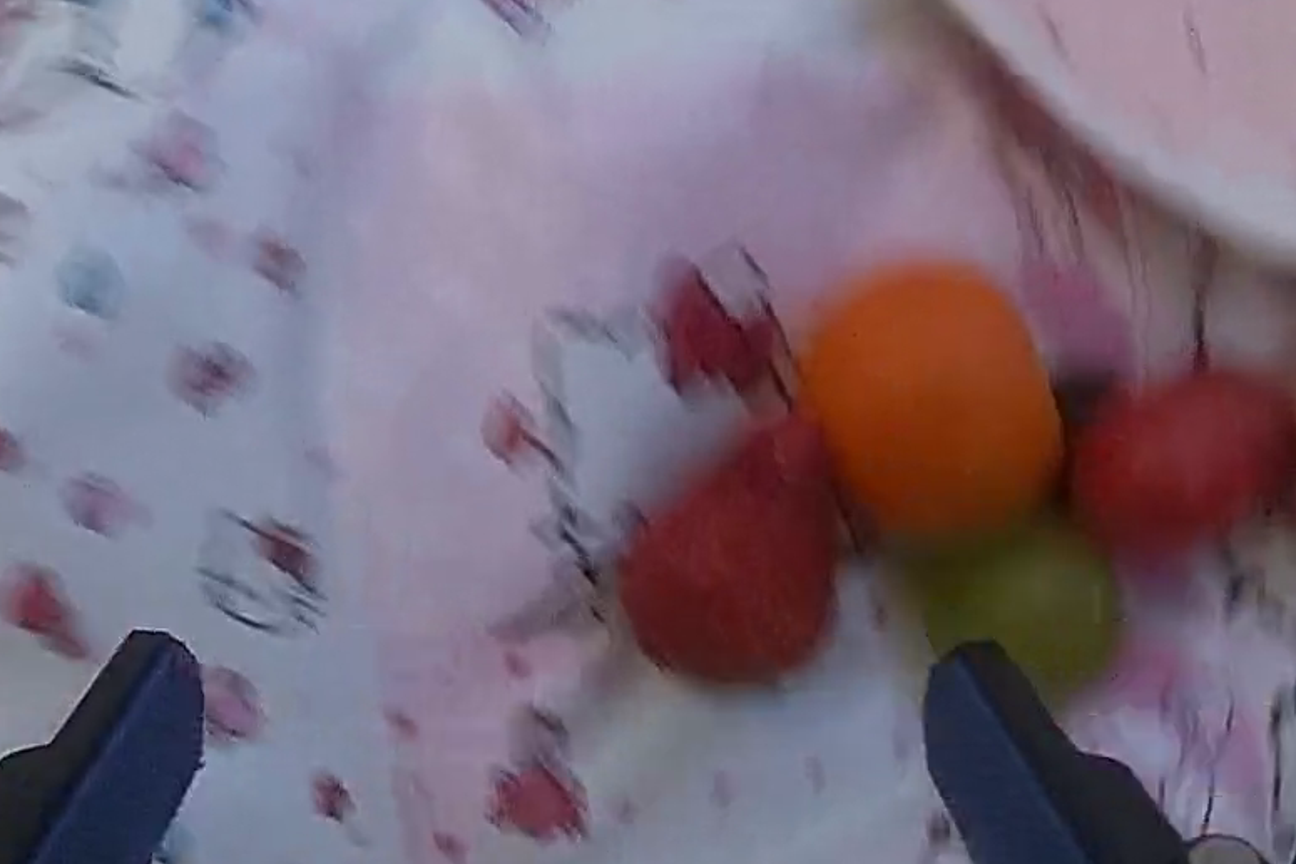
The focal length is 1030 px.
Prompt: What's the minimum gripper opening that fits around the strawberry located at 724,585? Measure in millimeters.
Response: 36

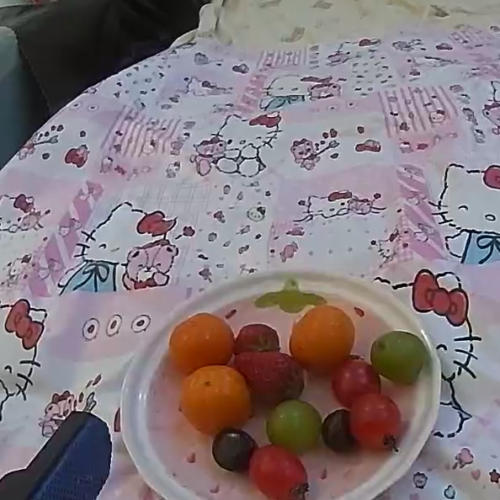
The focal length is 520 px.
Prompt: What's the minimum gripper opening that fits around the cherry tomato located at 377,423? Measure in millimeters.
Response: 29

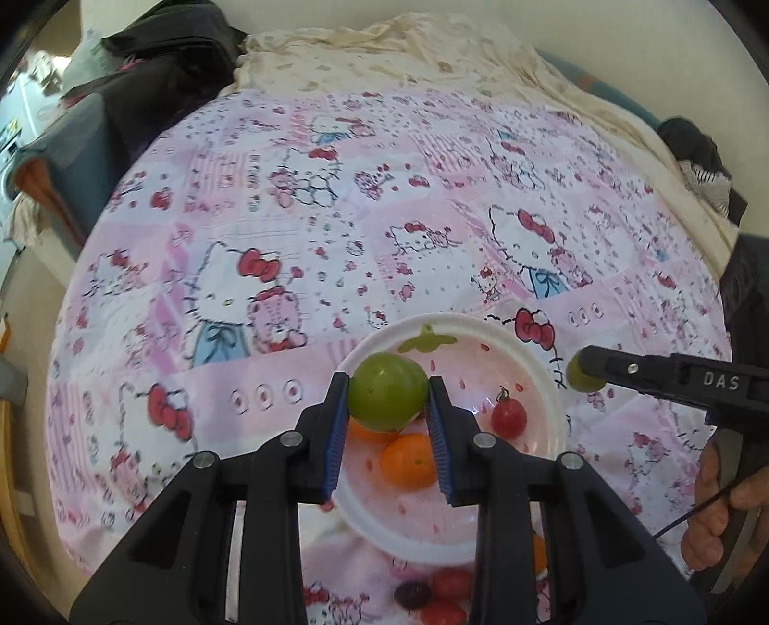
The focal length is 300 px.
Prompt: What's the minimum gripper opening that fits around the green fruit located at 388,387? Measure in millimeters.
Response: 29

